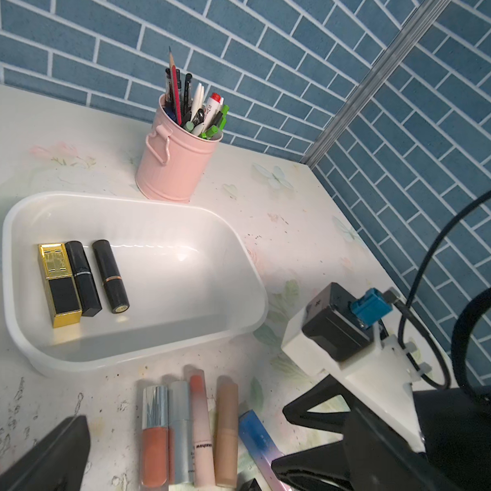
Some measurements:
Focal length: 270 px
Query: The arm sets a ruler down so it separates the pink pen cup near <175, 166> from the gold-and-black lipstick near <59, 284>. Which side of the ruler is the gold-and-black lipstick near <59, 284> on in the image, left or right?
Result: left
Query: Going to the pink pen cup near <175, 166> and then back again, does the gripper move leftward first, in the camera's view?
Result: yes
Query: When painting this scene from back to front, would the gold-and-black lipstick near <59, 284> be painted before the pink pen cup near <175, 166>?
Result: no
